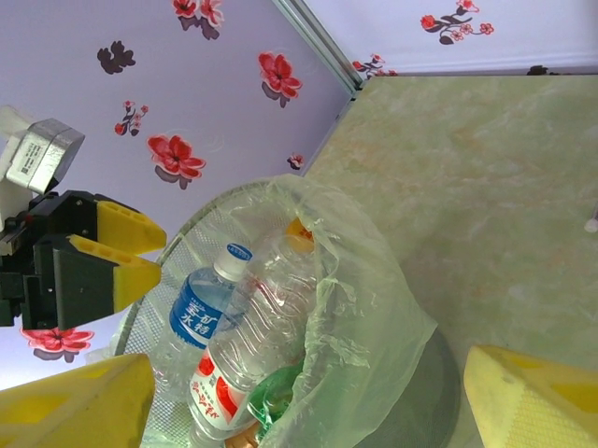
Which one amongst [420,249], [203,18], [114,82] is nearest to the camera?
[420,249]

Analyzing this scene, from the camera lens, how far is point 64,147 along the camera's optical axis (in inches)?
9.24

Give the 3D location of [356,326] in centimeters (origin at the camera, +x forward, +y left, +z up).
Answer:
(20.5, -3.1, -5.7)

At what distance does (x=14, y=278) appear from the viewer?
222 millimetres

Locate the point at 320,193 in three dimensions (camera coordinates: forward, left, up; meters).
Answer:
(0.267, -0.014, 0.023)

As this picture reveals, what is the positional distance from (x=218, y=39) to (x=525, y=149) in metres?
0.554

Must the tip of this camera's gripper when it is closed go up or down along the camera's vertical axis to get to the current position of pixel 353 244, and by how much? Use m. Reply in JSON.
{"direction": "up", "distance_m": 0.025}

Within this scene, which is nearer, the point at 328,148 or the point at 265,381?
the point at 265,381

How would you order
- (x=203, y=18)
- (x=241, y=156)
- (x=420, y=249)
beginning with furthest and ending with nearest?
(x=241, y=156)
(x=203, y=18)
(x=420, y=249)

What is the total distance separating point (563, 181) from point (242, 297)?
0.404 metres

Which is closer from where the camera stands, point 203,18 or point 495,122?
point 495,122

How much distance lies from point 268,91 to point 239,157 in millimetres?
152

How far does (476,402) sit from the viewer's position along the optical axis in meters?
0.088

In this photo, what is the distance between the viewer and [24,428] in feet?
0.197

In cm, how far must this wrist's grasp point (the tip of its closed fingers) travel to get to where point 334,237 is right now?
14.2

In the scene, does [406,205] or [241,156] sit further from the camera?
[241,156]

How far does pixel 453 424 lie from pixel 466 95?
0.487m

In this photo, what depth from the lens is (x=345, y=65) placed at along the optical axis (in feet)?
2.677

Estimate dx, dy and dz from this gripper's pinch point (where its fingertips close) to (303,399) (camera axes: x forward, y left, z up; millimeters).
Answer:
(101, 1, -58)

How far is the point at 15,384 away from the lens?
0.656 meters

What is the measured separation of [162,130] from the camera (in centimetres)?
67.1

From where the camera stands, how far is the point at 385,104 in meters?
0.720

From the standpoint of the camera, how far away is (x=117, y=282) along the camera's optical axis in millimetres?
234

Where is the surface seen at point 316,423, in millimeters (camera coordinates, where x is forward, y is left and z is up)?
(191, -8, -105)

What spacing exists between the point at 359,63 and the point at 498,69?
307 millimetres

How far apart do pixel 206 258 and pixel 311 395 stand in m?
0.231

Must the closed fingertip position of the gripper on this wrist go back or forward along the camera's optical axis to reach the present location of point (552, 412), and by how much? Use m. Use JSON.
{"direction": "back", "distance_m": 0.032}
